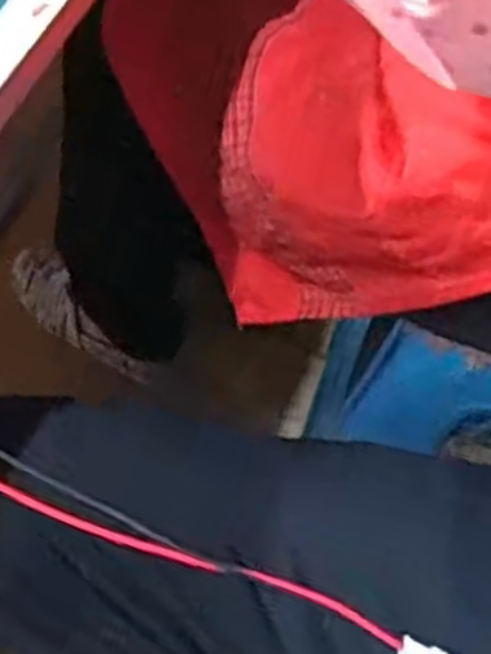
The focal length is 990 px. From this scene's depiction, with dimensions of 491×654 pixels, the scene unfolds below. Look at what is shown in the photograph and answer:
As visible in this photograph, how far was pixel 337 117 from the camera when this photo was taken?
0.563 meters

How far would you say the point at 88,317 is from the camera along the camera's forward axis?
1.097 meters

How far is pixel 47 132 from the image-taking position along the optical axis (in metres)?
0.907

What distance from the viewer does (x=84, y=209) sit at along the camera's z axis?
1.041 metres

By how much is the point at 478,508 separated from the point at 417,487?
2.9 centimetres

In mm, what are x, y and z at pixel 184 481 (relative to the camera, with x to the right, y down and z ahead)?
(-31, 76, 488)

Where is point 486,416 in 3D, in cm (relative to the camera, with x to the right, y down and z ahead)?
(16.0, 5.9, 68.5)

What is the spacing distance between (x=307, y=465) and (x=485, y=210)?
0.155 m

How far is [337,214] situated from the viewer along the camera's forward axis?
1.825 feet

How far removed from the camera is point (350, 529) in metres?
0.478

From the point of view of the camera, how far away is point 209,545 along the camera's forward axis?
0.465 metres

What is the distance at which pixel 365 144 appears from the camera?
21.44 inches

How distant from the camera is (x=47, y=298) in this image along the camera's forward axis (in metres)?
1.107

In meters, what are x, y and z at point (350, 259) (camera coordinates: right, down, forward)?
(0.062, -0.041, 0.594)

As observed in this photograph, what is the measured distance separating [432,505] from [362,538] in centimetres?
3.8
